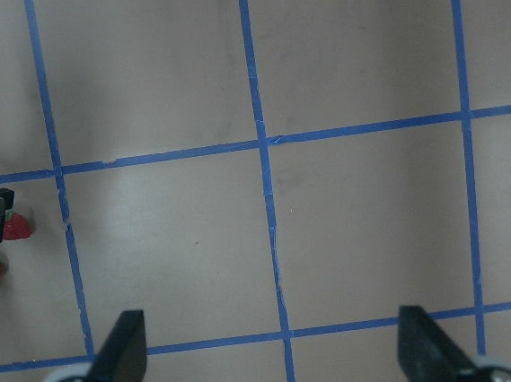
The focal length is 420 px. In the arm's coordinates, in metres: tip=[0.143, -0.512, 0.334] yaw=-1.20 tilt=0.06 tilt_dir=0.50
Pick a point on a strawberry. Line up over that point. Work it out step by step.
Strawberry: at (17, 229)
Spot straight below the gripper: (253, 204)
Offset right in the image ≈ -0.274 m
Offset up in the image ≈ -0.020 m
Image right, in the arm's axes = (cos(yaw), sin(yaw)) = (cos(-1.20), sin(-1.20)) = (0.362, -0.932)
Image up, in the arm's axes = (-sin(yaw), cos(yaw)) = (0.932, 0.362)
Move = offset right * image right + offset up * image up = -0.274 * (0.362, -0.932) + (-0.020) * (0.932, 0.362) = (-0.118, 0.248) m
Target = tip + move = (0.143, -0.512) + (-0.118, 0.248) = (0.025, -0.264) m
Length of the move = sqrt((-0.118)^2 + 0.248^2) = 0.275 m
Lined up before moving (within 0.02 m)? 0.275 >= 0.02, so no
